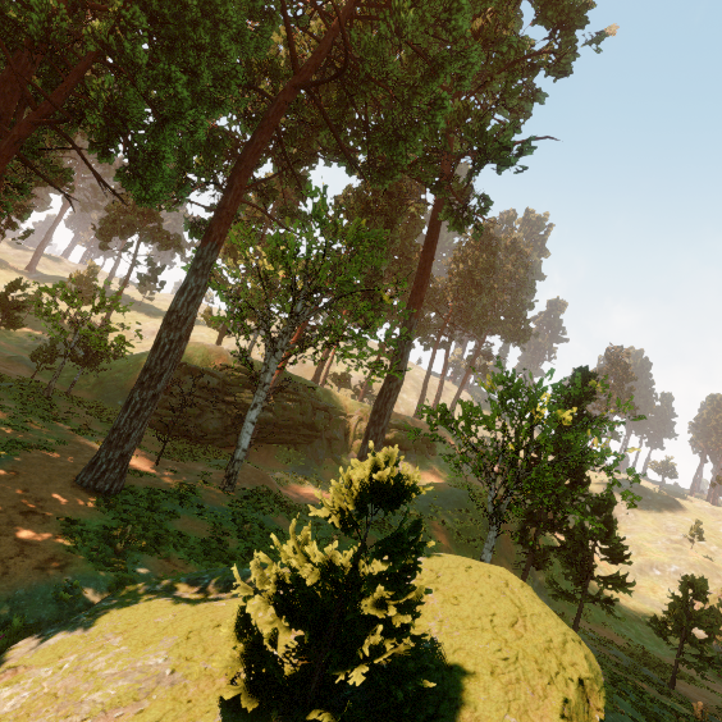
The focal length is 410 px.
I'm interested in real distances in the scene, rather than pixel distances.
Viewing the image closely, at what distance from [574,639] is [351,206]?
3417cm

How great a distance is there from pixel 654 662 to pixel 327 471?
86.6 ft

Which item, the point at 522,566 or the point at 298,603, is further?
the point at 522,566

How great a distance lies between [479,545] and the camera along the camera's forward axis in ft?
96.7

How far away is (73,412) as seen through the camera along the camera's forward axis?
25277 millimetres

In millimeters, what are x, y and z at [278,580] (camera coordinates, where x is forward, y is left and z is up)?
(5746, 1134, -3042)

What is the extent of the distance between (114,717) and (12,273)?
8642cm

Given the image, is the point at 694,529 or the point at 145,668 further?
the point at 694,529

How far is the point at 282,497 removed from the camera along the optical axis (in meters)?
25.8

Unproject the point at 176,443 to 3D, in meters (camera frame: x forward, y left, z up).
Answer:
(30.35, 13.43, -6.01)

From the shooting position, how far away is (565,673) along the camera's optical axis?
638cm

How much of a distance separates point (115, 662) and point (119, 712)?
110 centimetres

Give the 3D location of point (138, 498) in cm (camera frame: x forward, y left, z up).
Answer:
(1638, 868, -539)

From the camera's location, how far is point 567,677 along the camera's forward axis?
20.8ft

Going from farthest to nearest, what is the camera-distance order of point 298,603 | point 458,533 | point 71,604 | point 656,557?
point 656,557
point 458,533
point 71,604
point 298,603

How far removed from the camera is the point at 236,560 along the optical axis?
14666 mm

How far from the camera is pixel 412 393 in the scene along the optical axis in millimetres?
76490

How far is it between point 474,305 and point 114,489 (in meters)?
45.7

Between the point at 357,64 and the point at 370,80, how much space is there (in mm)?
1724

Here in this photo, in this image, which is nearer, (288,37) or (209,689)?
(209,689)

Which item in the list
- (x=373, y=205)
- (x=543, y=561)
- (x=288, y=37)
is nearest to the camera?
(x=288, y=37)

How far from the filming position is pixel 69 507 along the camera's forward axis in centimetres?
1382

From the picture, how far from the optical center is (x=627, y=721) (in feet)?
46.7
